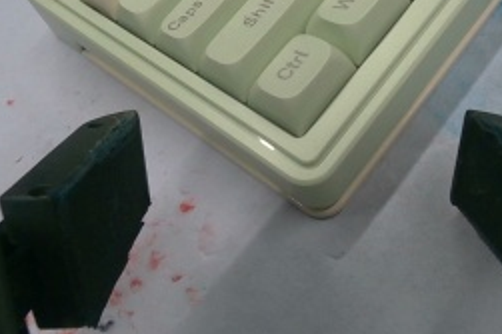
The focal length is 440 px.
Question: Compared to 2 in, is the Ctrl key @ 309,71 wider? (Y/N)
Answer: N

